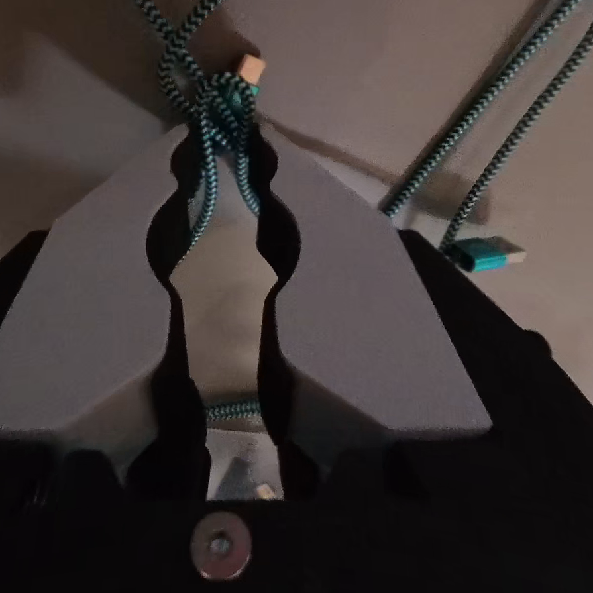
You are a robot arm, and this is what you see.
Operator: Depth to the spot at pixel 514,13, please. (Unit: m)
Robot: 0.155 metres
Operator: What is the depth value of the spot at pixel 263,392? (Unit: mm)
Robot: 87 millimetres
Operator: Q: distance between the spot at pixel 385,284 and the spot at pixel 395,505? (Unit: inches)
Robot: 1.4 inches
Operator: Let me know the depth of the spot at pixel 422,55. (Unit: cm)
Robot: 15.4 centimetres
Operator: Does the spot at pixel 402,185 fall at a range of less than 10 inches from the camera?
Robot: yes
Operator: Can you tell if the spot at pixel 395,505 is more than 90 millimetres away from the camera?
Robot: no
